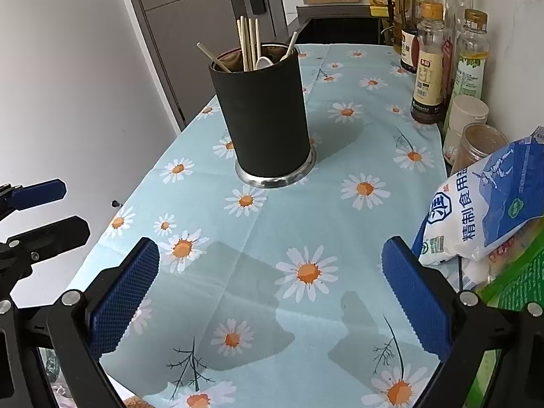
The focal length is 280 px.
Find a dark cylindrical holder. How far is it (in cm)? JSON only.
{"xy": [262, 103], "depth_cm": 30.0}
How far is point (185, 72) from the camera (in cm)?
163.6
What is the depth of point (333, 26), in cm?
107.0
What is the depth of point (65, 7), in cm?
98.7
